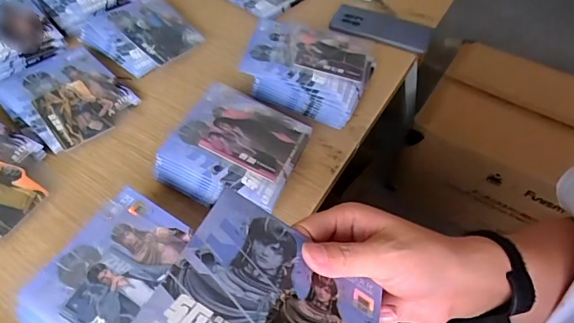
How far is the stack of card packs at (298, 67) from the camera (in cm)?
59.8
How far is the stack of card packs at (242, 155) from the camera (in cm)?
49.1
